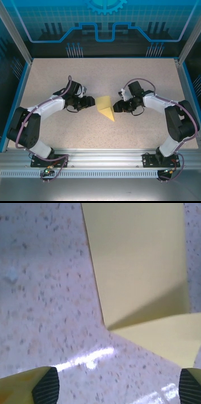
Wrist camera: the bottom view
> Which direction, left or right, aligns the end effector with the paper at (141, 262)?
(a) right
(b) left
a
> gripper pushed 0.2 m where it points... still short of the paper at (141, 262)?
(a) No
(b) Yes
a
